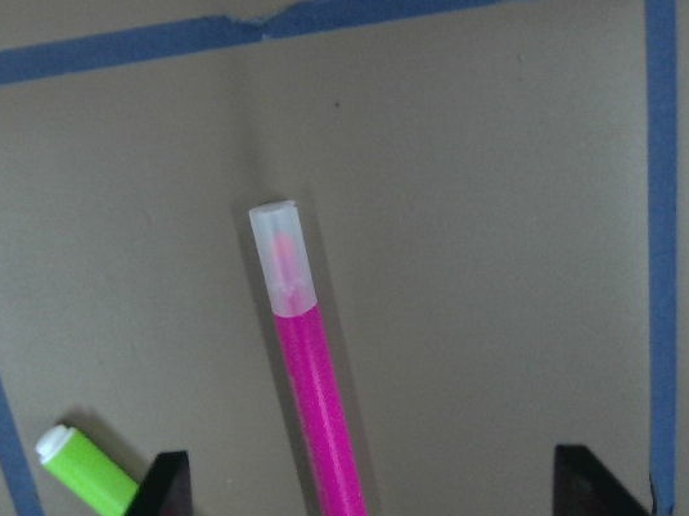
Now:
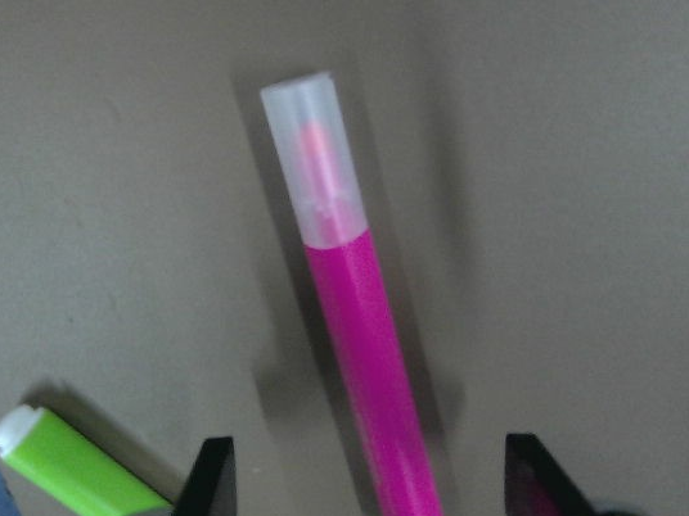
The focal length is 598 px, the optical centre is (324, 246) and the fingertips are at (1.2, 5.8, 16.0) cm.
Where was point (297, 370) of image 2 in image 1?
[264, 403]
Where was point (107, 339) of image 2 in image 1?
[126, 376]
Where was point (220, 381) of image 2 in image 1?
[207, 410]
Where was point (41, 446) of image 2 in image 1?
[71, 457]
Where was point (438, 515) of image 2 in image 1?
out of view
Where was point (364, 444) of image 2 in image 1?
[313, 462]
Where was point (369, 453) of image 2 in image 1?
[314, 467]
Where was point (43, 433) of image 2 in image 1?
[72, 447]
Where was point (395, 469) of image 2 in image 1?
[332, 479]
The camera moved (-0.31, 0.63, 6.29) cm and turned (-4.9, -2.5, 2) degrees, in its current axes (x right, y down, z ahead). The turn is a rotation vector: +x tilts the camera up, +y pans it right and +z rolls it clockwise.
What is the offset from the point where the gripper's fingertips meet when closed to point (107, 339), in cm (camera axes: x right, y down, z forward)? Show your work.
Match in image 1: (126, 376)
Lens distortion: small
Corrected for the turn = (126, 376) rotated by (4.9, 2.5, -2) degrees = (161, 328)
Shift in x = 161 − 107 = 54 px
Pixels from centre = 161 − 324 = -163 px
Depth = (focal length × move right − pixels from centre × move ahead) / shift = (598 × (-0.31) − (-163) × 6.29) / 54 = (-185.38 − (-1025.27)) / 54 = 839.89 / 54 = 15.6 cm
Right of the camera = (x − centre x) × depth / focal length = (107 − 324) × 15.6 / 598 = -5.7 cm
Down from the camera = (y − centre y) × depth / focal length = (339 − 246) × 15.6 / 598 = 2.4 cm
From the fingertips = (right, down, depth) − fingertips = (-5.7, 2.4, 15.6) − (1.2, 5.8, 16.0) = (-6.9, -3.4, -0.4) cm
Between the fingers? no
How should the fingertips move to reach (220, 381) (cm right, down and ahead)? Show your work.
Match in image 1: (207, 410)
Lens distortion: small
Corrected for the turn = (207, 410) rotated by (4.9, 2.5, -2) degrees = (241, 359)
Shift in y = 359 − 381 = -22 px
Pixels from centre = 359 − 246 = 113 px
Depth = (focal length × move down − pixels from centre × move ahead) / shift = (598 × 0.63 − 113 × 6.29) / (-22) = (376.74 − 710.77) / (-22) = -334.03 / (-22) = 15.2 cm
Right of the camera = (x − centre x) × depth / focal length = (220 − 324) × 15.2 / 598 = -2.6 cm
Down from the camera = (y − centre y) × depth / focal length = (381 − 246) × 15.2 / 598 = 3.4 cm
From the fingertips = (right, down, depth) − fingertips = (-2.6, 3.4, 15.2) − (1.2, 5.8, 16.0) = (-3.8, -2.4, -0.8) cm
Between the fingers? no
